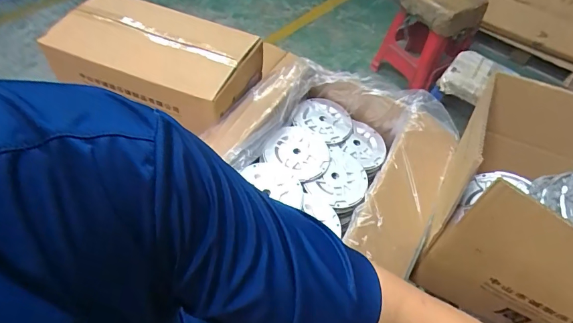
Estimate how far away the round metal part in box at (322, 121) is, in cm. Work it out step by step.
Opposite edges: (298, 105), (350, 134)
Physical size ≈ 13.7 cm
Size in pixels = √((350 - 298)² + (134 - 105)²) = 60 px
Focal length ≈ 380 px
Depth = focal length · physical size / size in pixels = 380 · 13.7 / 60 = 86.8 cm
